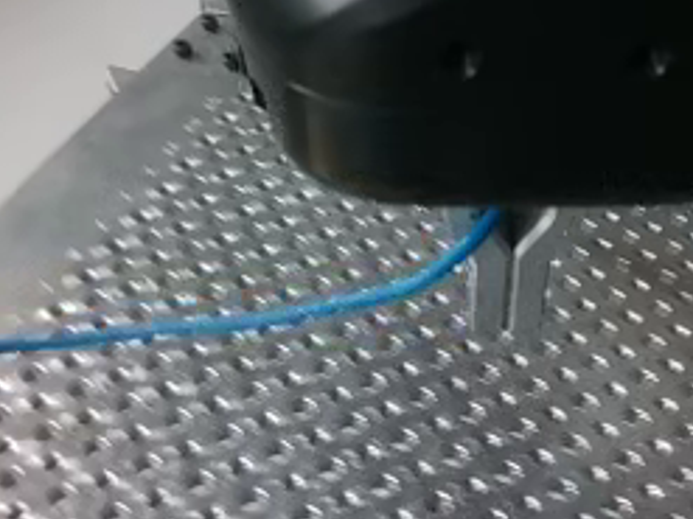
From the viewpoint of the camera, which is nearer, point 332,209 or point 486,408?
point 486,408

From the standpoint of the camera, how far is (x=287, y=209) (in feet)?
1.320

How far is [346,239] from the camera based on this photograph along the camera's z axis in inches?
15.26

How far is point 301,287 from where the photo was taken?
14.45 inches

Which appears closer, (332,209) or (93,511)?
(93,511)

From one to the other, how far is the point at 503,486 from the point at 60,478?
154 millimetres

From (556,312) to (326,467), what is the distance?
119 mm

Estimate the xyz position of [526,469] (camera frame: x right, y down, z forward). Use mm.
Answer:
(65, 76, 303)

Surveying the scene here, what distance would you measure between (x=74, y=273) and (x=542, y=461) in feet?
0.687

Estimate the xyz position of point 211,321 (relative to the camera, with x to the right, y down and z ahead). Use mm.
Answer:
(-53, 25, 350)

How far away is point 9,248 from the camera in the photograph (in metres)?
0.388

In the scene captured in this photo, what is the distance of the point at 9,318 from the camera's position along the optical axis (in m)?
0.360

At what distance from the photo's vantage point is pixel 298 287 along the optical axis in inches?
14.46

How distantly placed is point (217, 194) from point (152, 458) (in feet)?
0.461

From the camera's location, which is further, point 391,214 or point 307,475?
point 391,214

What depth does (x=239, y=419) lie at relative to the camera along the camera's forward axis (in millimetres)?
323

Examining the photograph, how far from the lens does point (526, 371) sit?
0.334 meters
